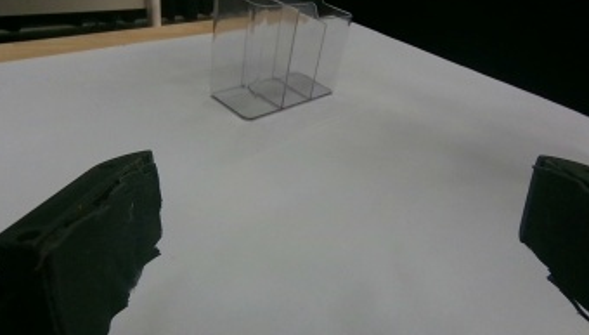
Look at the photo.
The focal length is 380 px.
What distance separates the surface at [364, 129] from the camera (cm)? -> 36.5 cm
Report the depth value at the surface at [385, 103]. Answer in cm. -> 42.3 cm
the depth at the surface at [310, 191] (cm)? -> 27.6 cm
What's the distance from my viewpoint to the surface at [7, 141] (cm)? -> 26.4 cm
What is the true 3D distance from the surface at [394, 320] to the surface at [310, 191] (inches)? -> 4.2 in
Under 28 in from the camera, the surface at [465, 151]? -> Yes
